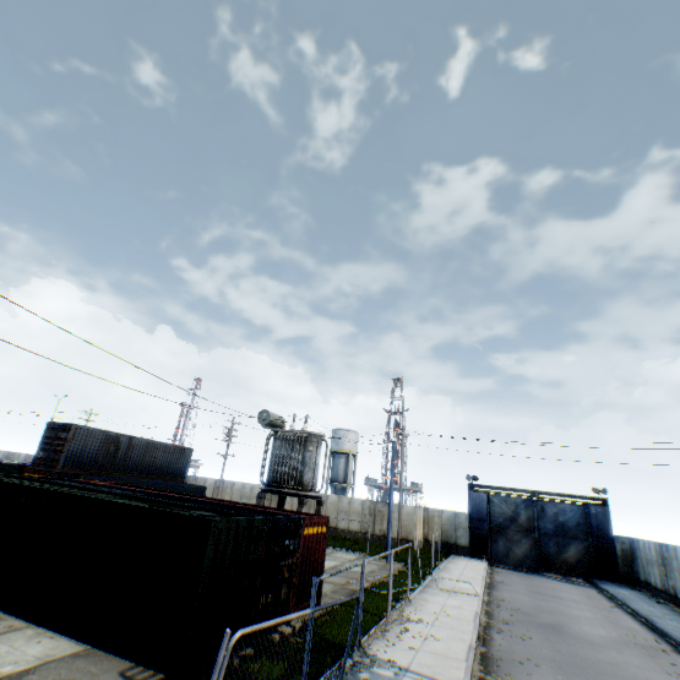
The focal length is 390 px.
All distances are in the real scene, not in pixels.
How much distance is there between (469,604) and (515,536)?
20642mm

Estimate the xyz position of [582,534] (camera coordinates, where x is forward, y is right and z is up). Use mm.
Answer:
(34377, 20222, -16460)

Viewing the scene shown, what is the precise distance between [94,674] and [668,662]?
60.8ft

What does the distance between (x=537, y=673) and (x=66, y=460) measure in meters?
26.9

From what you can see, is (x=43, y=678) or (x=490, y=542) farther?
(x=490, y=542)

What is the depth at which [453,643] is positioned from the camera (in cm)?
1288

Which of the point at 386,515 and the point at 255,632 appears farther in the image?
the point at 386,515

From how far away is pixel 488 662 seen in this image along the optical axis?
12.3 m

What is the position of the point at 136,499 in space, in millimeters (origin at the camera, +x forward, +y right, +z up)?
(13174, -6901, -5426)

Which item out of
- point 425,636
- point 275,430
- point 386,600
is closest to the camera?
point 425,636

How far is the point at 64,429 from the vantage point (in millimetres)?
25624

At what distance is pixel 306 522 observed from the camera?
14.2 meters

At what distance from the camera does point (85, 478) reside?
77.3 ft

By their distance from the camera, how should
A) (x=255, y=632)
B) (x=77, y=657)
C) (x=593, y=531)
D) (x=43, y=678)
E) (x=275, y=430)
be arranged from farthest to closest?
(x=593, y=531), (x=275, y=430), (x=255, y=632), (x=77, y=657), (x=43, y=678)

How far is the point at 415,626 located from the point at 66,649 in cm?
1061

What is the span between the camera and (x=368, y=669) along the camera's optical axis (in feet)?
32.5

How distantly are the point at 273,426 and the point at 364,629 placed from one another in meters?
10.1

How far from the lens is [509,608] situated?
19.6 m

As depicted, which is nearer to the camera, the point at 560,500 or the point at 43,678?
the point at 43,678

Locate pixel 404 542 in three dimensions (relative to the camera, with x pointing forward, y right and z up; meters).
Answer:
(35.39, 5.57, -17.88)

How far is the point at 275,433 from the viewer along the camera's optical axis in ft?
66.9

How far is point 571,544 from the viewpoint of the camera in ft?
113

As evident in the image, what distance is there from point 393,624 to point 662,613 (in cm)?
1843
